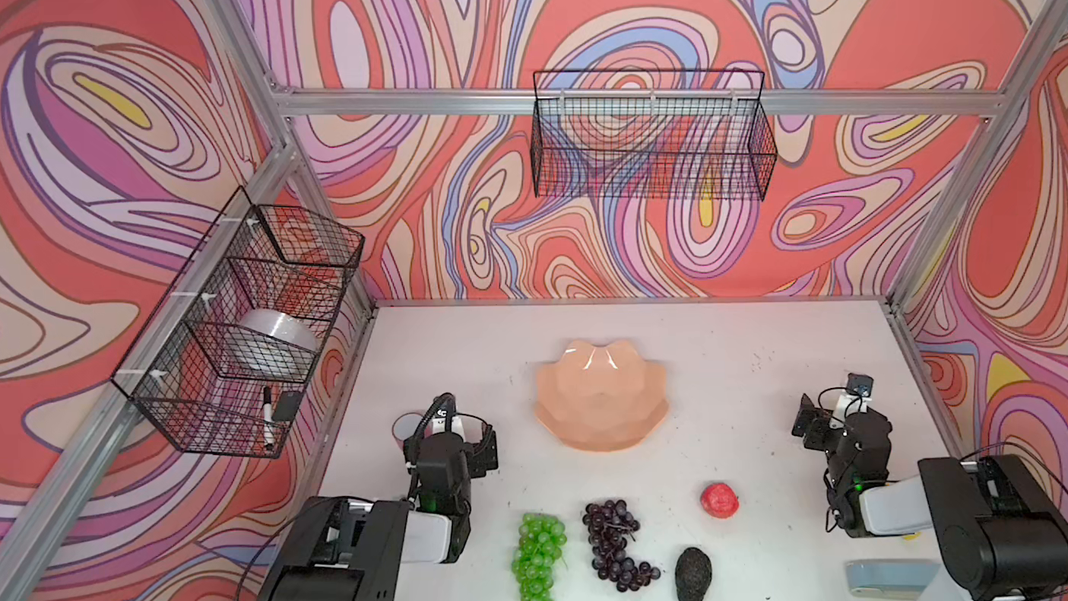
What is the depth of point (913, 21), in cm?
86.2
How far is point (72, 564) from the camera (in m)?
0.58
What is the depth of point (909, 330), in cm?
125.4
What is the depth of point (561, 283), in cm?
123.9
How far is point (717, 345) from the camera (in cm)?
114.7
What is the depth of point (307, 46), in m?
0.86
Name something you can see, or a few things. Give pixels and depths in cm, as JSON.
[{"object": "red fake apple", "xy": [720, 500], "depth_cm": 89.2}, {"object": "purple fake grape bunch", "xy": [610, 526], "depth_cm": 86.2}, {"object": "green fake grape bunch", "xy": [541, 535], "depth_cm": 84.8}, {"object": "dark fake avocado", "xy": [693, 568], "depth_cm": 81.6}, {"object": "peach scalloped fruit bowl", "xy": [591, 395], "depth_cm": 107.6}, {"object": "silver tape roll", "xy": [270, 330], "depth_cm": 74.6}]
